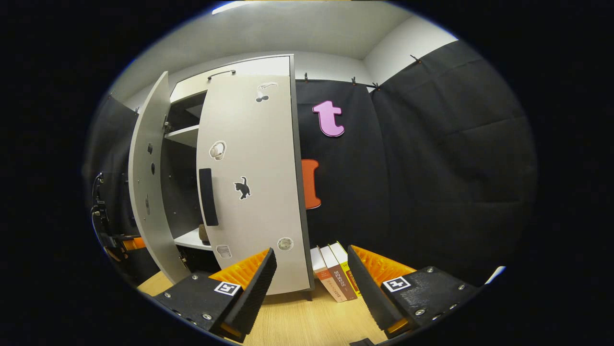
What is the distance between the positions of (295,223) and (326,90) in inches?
45.24

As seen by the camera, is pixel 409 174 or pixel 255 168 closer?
pixel 255 168

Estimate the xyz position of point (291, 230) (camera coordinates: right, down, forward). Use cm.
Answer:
(-4.5, 17.7, 41.4)

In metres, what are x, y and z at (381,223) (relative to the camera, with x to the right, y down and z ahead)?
(0.514, 0.373, 0.937)

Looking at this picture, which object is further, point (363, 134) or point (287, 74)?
point (363, 134)

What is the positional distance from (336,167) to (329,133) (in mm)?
264

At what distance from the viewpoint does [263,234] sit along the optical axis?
0.40 m

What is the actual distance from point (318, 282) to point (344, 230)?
0.52m

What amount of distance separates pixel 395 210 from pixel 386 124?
71.8 centimetres

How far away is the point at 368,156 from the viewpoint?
0.98 metres

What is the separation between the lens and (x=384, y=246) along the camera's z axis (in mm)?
919

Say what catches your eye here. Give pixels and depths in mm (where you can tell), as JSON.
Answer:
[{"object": "shelf", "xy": [189, 239], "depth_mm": 418}, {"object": "wooden floor", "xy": [297, 322]}, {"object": "white shoe cabinet", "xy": [192, 91]}]

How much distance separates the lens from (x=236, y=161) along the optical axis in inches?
15.42

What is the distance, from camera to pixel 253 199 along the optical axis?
39.7cm

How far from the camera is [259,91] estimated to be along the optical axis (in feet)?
1.38

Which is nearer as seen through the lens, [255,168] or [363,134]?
[255,168]

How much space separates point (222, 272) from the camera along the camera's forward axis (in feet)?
0.28

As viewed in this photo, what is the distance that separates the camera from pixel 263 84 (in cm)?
42.6
